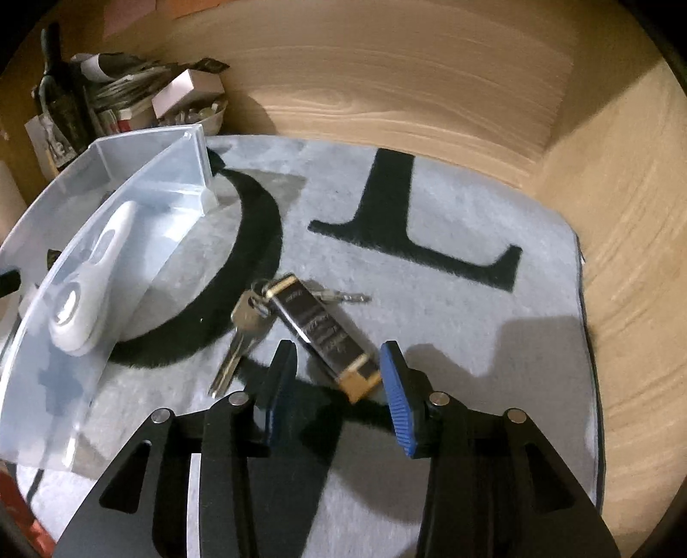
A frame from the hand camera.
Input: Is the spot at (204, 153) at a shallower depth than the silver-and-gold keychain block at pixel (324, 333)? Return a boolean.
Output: false
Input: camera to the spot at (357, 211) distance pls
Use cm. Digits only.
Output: 20.7
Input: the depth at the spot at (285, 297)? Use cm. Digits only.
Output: 14.2
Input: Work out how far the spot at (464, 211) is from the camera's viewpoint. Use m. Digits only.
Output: 0.212
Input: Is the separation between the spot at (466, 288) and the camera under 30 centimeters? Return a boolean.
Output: true
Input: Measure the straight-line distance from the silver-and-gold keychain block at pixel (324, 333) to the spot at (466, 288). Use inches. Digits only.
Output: 4.2
